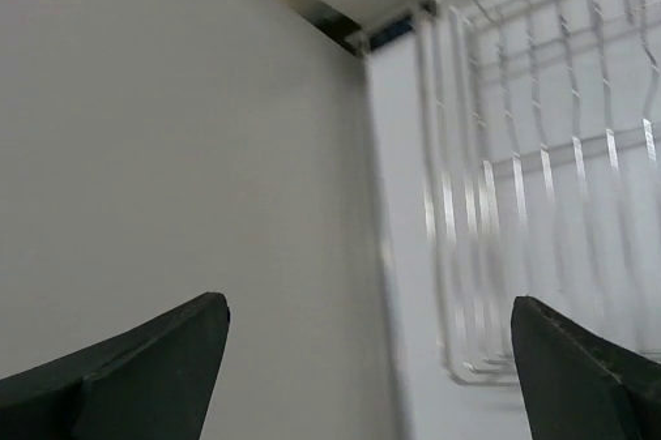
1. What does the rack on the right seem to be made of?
It seems to be made of shiny metal wire.
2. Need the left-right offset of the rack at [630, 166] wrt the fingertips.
226 millimeters right.
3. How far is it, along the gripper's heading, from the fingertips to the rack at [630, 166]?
Roughly 271 millimeters.
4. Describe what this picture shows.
A slightly blurry close-up shows the two dark fingers of a gripper in front of a plain grey surface on the left and a shiny wire rack against a white background on the right.
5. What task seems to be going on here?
The gripper seems to be moving near a wire rack, but it isn't clear what it is meant to do.
